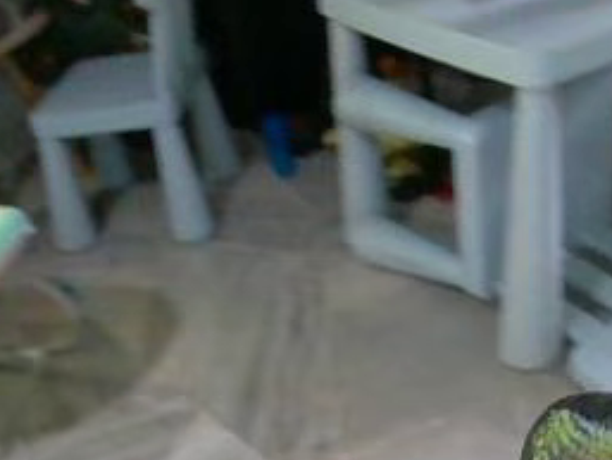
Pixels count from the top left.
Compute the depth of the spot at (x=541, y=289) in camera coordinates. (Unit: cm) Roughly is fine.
About 130 cm.
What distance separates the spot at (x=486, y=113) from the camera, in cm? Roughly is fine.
Its depth is about 131 cm.
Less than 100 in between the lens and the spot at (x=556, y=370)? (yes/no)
Yes.
